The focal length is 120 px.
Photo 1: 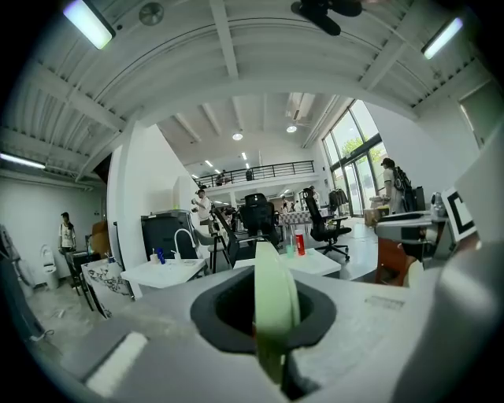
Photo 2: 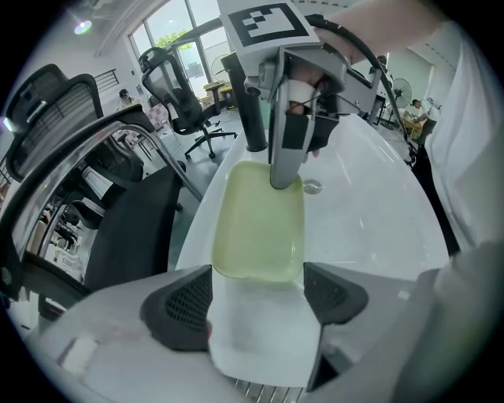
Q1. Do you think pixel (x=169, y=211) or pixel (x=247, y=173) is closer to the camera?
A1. The nearer one is pixel (x=247, y=173).

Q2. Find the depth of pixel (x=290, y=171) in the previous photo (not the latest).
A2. Estimated at 6.68 m.

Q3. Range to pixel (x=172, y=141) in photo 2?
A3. 1.92 m or so.

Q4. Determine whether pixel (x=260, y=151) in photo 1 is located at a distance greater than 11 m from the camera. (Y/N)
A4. N

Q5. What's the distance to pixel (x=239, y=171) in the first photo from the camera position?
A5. About 6.79 m from the camera.

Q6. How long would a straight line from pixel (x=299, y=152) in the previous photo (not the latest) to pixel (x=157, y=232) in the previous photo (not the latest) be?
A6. Looks like 7.49 m.

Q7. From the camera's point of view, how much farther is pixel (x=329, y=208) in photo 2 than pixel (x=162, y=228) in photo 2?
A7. Depth difference is 0.03 m.

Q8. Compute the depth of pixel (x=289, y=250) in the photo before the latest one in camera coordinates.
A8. Pixel (x=289, y=250) in the photo before the latest one sits about 0.90 m away.

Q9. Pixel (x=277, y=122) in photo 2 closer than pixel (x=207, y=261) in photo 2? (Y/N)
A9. Y

